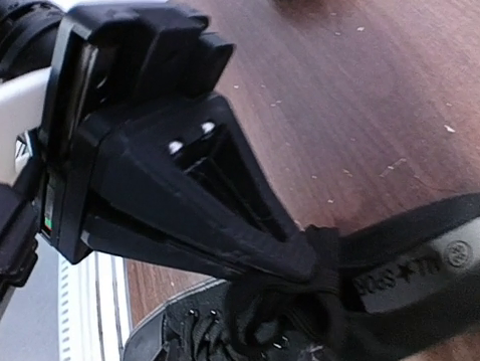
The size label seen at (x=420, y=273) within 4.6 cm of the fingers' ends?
Nope.
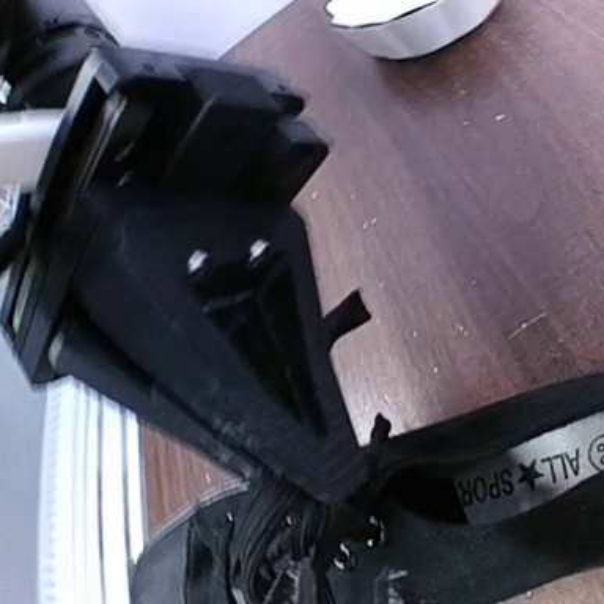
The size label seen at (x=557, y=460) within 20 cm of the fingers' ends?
Yep.
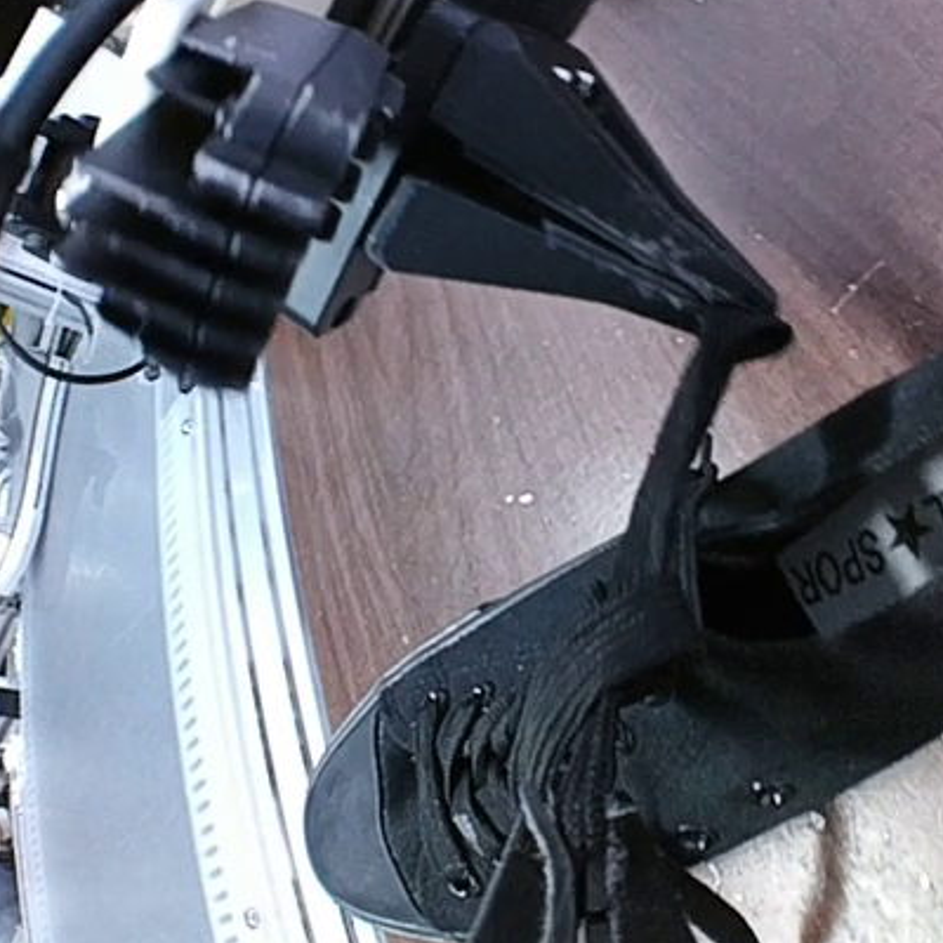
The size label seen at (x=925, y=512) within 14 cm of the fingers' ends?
Yep.
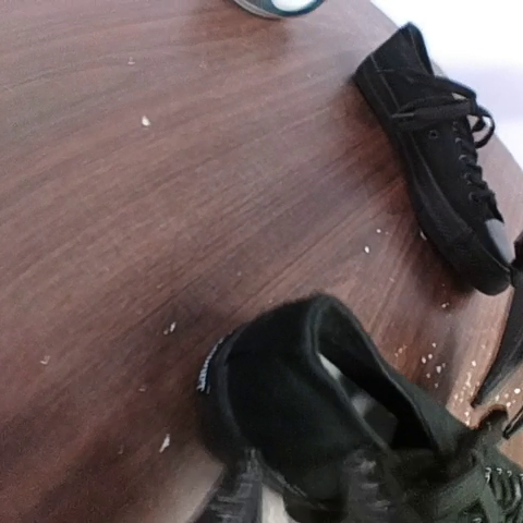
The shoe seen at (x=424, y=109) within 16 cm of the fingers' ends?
Nope.
